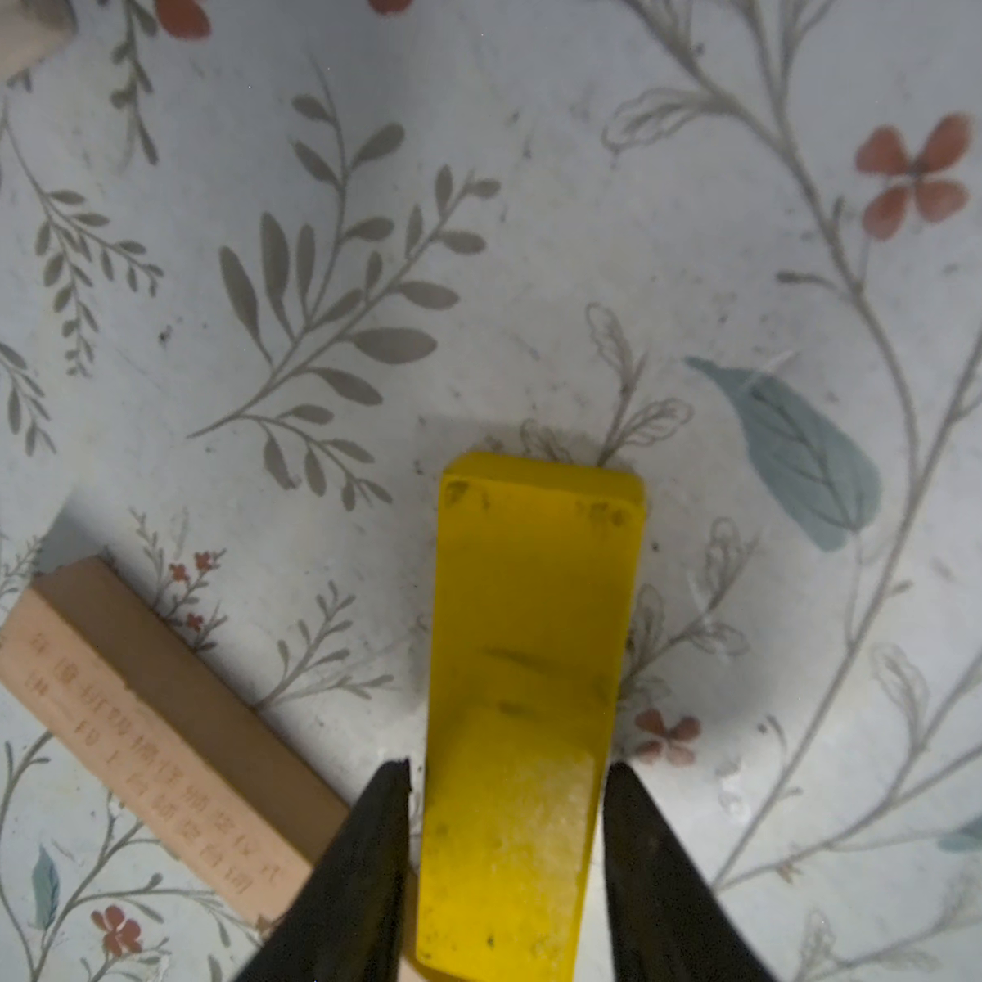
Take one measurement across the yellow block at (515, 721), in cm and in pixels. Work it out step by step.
Real size ≈ 2.9 cm
Endpoints: (429, 710), (611, 735)
Apparent size = √((611 - 429)² + (735 - 710)²) = 184 px
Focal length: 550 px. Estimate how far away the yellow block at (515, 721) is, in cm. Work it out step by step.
Depth = focal length · real size / apparent size = 550 · 2.9 / 184 = 8.7 cm
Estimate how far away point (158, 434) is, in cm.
10.4
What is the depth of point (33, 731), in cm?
13.1
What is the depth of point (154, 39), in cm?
8.6
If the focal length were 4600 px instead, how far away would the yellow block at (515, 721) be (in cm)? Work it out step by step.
Depth = focal length · real size / apparent size = 4600 · 2.9 / 184 = 72.5 cm
